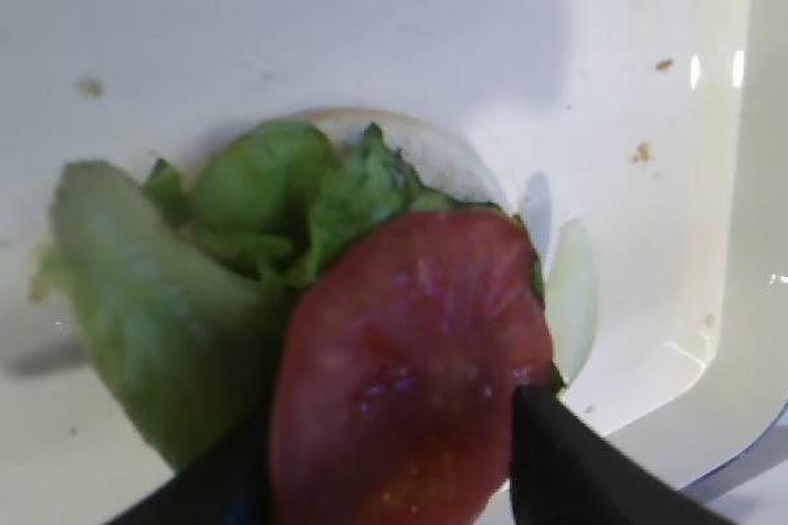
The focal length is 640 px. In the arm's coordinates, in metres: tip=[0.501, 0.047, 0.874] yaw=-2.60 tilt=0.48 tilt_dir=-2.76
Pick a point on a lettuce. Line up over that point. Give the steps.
Lettuce: pixel (141, 330)
Spot straight below the gripper: (410, 433)
Offset right in the picture ~ -0.042 m
Offset up in the picture ~ 0.027 m
Picture right, in the arm's axes = (cos(yaw), sin(yaw)) = (cos(-2.60), sin(-2.60)) = (-0.857, -0.516)
Picture up, in the arm's axes = (-sin(yaw), cos(yaw)) = (0.516, -0.857)
Move = offset right * picture right + offset up * picture up = -0.042 * (-0.857, -0.516) + 0.027 * (0.516, -0.857) = (0.050, -0.001) m
New position = tip + move = (0.501, 0.047) + (0.050, -0.001) = (0.551, 0.046) m
Length of the move = sqrt(0.050**2 + (-0.001)**2) = 0.050 m
Lined up to begin with (within 0.02 m)? 0.050 >= 0.02, so no
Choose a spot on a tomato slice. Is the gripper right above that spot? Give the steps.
Tomato slice: pixel (403, 394)
Spot straight below the gripper: (410, 433)
Offset right in the picture ~ -0.007 m
Offset up in the picture ~ 0.018 m
Picture right, in the arm's axes = (cos(yaw), sin(yaw)) = (cos(-2.60), sin(-2.60)) = (-0.857, -0.516)
Picture up, in the arm's axes = (-sin(yaw), cos(yaw)) = (0.516, -0.857)
Move = offset right * picture right + offset up * picture up = -0.007 * (-0.857, -0.516) + 0.018 * (0.516, -0.857) = (0.015, -0.012) m
New position = tip + move = (0.501, 0.047) + (0.015, -0.012) = (0.516, 0.035) m
Length of the move = sqrt(0.015**2 + (-0.012)**2) = 0.019 m
Lined up (within 0.02 m)? 0.019 < 0.02, so yes
